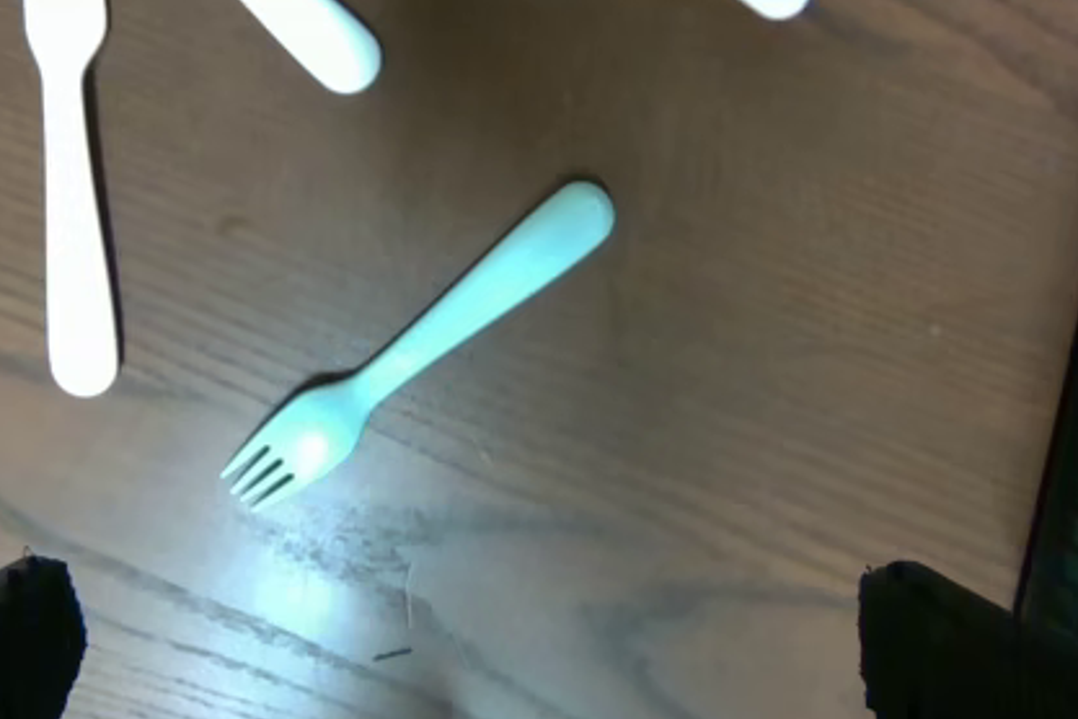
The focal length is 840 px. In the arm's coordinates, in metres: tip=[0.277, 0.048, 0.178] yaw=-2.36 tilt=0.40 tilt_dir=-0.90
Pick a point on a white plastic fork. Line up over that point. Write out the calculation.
White plastic fork: at (301, 446)
Going straight down, the gripper lands at: (430, 374)
Error right in the picture: about -0.042 m
Error up in the picture: about -0.021 m
Picture right, in the arm's axes = (cos(yaw), sin(yaw)) = (cos(-2.36), sin(-2.36)) = (-0.710, -0.704)
Picture up, in the arm's axes = (-sin(yaw), cos(yaw)) = (0.704, -0.710)
Move = error right * picture right + error up * picture up = -0.042 * (-0.710, -0.704) + (-0.021) * (0.704, -0.710) = (0.015, 0.044) m
New position = tip + move = (0.277, 0.048) + (0.015, 0.044) = (0.292, 0.092) m
Length of the move = sqrt(0.015^2 + 0.044^2) = 0.046 m
Lined up to begin with (within 0.02 m)? 0.046 >= 0.02, so no
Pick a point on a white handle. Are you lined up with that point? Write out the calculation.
White handle: at (564, 228)
Going straight down, the gripper lands at: (430, 374)
Error right in the picture: about 0.044 m
Error up in the picture: about 0.050 m
Picture right, in the arm's axes = (cos(yaw), sin(yaw)) = (cos(-2.36), sin(-2.36)) = (-0.710, -0.704)
Picture up, in the arm's axes = (-sin(yaw), cos(yaw)) = (0.704, -0.710)
Move = error right * picture right + error up * picture up = 0.044 * (-0.710, -0.704) + 0.050 * (0.704, -0.710) = (0.004, -0.066) m
New position = tip + move = (0.277, 0.048) + (0.004, -0.066) = (0.281, -0.018) m
Length of the move = sqrt(0.004^2 + (-0.066)^2) = 0.066 m
Lined up (within 0.02 m)? 0.066 >= 0.02, so no
